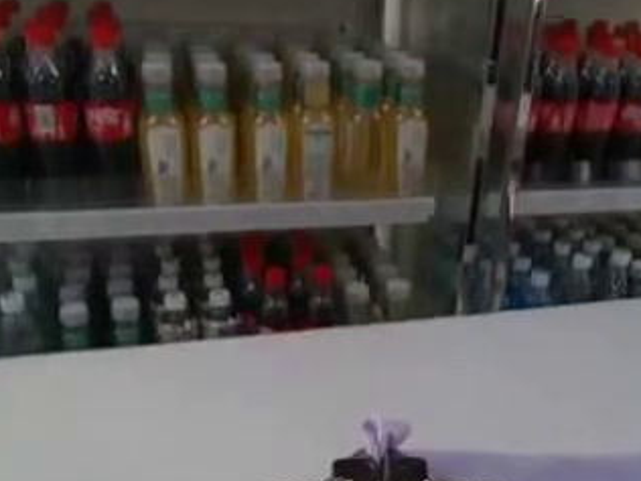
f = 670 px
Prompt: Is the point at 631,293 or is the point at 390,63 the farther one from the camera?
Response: point at 631,293

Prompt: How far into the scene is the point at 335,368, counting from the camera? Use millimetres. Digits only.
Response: 439

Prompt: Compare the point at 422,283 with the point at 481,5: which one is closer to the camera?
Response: point at 481,5

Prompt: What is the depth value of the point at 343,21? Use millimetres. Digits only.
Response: 1285

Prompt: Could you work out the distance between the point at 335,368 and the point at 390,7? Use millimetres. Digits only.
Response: 982

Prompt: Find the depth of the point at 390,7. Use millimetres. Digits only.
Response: 1271

